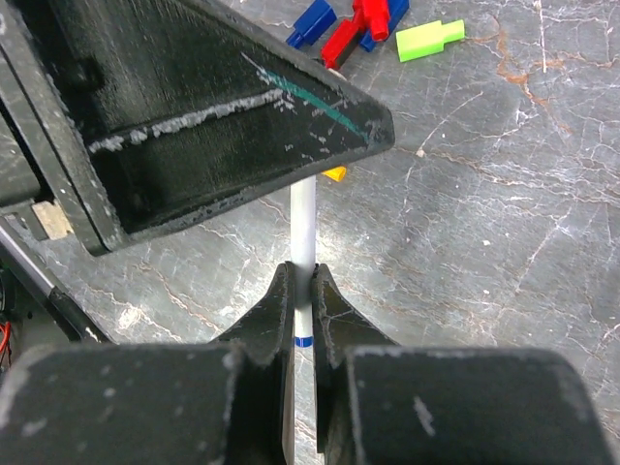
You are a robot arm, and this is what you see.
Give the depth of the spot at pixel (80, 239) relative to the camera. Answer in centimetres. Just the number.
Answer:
8.5
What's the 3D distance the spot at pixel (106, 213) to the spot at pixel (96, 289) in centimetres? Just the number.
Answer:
24.3
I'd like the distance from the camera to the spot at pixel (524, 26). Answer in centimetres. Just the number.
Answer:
19.4
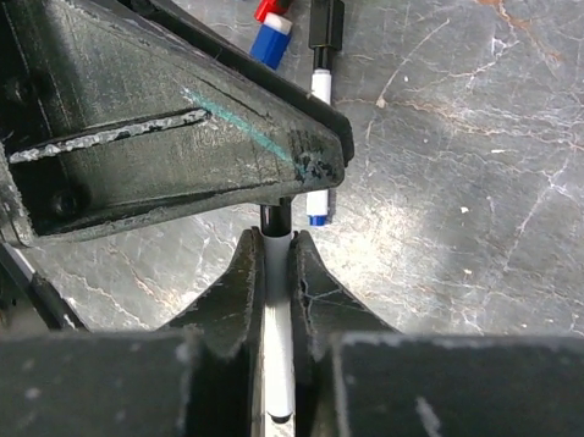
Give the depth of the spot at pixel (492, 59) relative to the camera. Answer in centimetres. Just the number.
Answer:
19.0
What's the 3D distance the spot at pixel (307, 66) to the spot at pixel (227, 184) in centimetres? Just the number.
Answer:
13.6
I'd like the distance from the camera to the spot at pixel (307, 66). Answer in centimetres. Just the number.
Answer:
23.3
